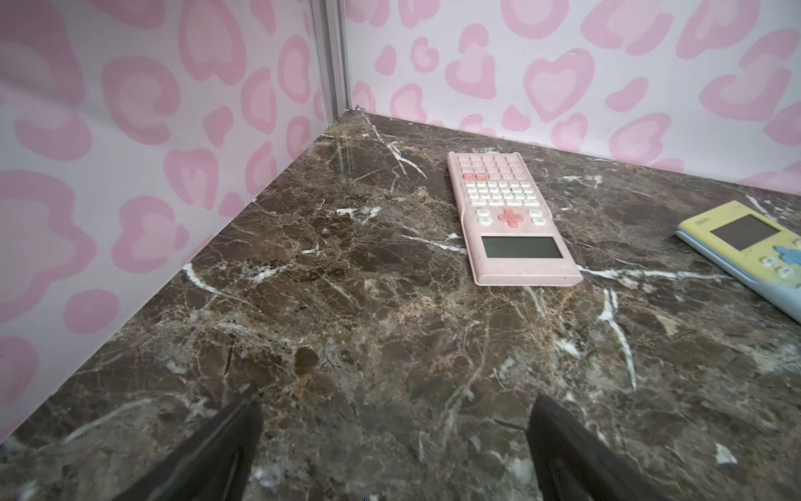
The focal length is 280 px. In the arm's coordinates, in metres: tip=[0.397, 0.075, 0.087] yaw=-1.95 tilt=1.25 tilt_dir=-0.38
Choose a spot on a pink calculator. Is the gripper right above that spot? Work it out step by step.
Pink calculator: pixel (507, 208)
Going straight down, the gripper lands at: (393, 456)
Gap right in the image ≈ 0.106 m
Gap up in the image ≈ 0.176 m
Image right, in the arm's axes = (cos(yaw), sin(yaw)) = (cos(-1.95), sin(-1.95)) = (-0.370, -0.929)
Image up, in the arm's axes = (-sin(yaw), cos(yaw)) = (0.929, -0.370)
Move = gap right · image right + gap up · image up = 0.106 · (-0.370, -0.929) + 0.176 · (0.929, -0.370) = (0.124, -0.164) m
New position = tip + move = (0.397, 0.075) + (0.124, -0.164) = (0.521, -0.089) m
Distance to move = √(0.124² + (-0.164)²) = 0.206 m
Lined up (within 0.02 m)? 0.206 ≥ 0.02, so no
